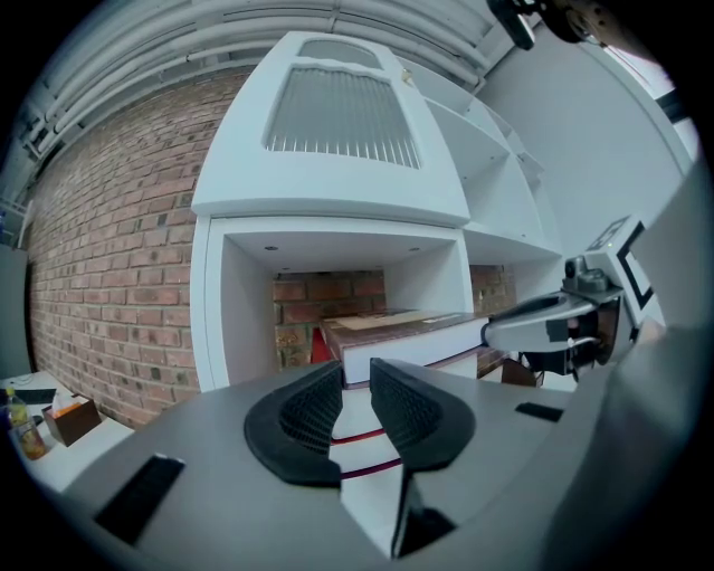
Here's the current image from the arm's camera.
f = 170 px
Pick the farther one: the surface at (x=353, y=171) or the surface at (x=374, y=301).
the surface at (x=374, y=301)

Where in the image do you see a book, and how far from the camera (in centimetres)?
(x=413, y=336), 12.4 cm

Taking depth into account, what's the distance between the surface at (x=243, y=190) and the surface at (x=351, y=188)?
approx. 9.4 cm

